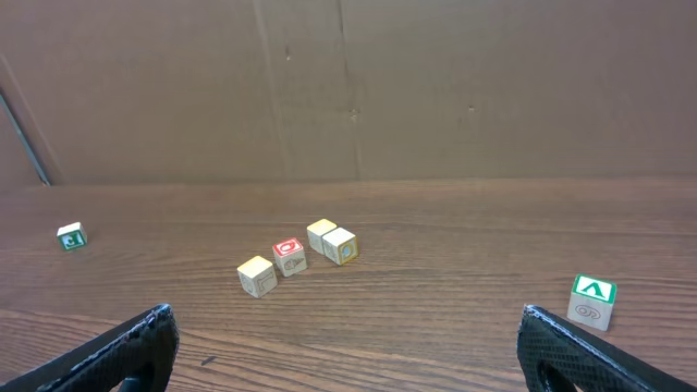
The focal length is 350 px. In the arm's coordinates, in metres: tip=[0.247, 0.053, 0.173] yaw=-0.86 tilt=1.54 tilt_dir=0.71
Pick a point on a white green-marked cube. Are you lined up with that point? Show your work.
White green-marked cube: pixel (594, 292)
Going straight down, the gripper lands: below the picture
Offset right in the picture ≈ 0.185 m
Offset up in the picture ≈ 0.154 m
Picture right, in the arm's axes = (cos(yaw), sin(yaw)) = (cos(-0.86), sin(-0.86)) = (0.652, -0.758)
Picture up, in the arm's axes = (-sin(yaw), cos(yaw)) = (0.758, 0.652)
Move = offset right × picture right + offset up × picture up = 0.185 × (0.652, -0.758) + 0.154 × (0.758, 0.652) = (0.237, -0.040) m
New position = tip + move = (0.247, 0.053) + (0.237, -0.040) = (0.484, 0.013) m
Distance to move = √(0.237² + (-0.040)²) = 0.240 m
Lined up (within 0.02 m)? 0.240 ≥ 0.02, so no
